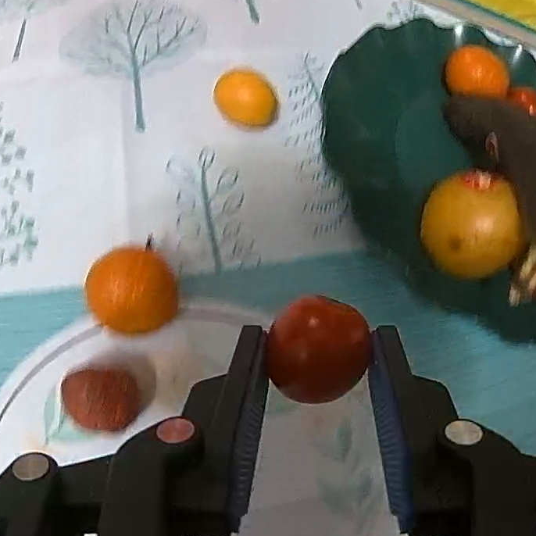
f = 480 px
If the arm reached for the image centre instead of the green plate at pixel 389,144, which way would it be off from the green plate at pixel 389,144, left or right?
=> left
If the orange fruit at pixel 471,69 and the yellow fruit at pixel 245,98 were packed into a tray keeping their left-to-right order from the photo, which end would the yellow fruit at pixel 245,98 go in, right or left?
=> left
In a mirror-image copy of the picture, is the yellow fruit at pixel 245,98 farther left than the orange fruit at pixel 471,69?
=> no
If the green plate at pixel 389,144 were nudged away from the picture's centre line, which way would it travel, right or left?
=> right
